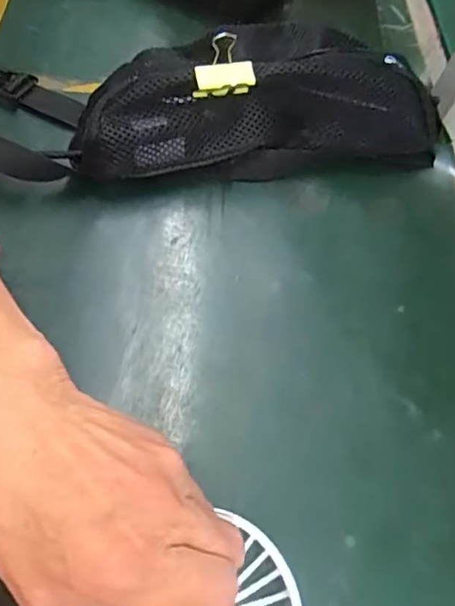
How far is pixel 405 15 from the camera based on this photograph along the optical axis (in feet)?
1.778

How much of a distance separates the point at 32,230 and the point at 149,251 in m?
0.085

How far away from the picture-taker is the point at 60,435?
0.236 meters

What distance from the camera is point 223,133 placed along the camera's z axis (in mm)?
400

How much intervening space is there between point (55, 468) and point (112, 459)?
0.075 ft

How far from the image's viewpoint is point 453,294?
1.318ft

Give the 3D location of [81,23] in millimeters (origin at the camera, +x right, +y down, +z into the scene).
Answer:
(-137, -263, 494)

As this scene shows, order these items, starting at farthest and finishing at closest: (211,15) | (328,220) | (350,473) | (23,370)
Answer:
(211,15)
(328,220)
(350,473)
(23,370)

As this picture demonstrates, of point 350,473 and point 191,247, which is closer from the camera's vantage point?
point 350,473

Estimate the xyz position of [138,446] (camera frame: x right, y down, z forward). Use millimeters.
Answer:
(-38, 59, 249)

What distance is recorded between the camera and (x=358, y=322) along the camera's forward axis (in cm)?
38.5

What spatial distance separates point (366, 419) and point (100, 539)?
18.9 cm

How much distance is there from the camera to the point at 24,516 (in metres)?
0.223

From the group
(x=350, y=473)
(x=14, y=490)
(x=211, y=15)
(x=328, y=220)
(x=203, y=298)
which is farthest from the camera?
(x=211, y=15)

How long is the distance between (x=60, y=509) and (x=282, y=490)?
0.151 m

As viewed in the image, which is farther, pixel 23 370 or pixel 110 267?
pixel 110 267

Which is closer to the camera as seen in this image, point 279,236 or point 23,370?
point 23,370

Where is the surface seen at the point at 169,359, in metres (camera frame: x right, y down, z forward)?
(-0.036, 0.033, 0.359)

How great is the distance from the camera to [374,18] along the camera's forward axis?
21.55 inches

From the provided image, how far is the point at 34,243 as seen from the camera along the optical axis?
1.263 feet

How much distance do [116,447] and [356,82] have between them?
0.993 ft

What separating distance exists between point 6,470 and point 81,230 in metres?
0.203

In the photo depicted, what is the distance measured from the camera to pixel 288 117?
0.416 meters
